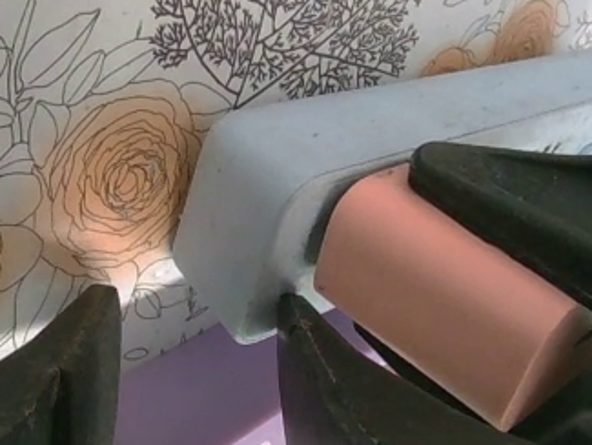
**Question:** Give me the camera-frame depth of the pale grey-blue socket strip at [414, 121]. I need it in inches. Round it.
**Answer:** About 6 inches

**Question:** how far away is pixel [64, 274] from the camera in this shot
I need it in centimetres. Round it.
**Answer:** About 14 centimetres

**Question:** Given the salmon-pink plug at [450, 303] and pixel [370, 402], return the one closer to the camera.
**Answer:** Pixel [370, 402]

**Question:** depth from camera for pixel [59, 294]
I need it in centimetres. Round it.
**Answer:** About 14 centimetres

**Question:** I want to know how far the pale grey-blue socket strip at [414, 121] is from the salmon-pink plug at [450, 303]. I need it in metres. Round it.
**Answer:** About 0.06 metres

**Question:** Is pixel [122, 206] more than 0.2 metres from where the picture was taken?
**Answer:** No

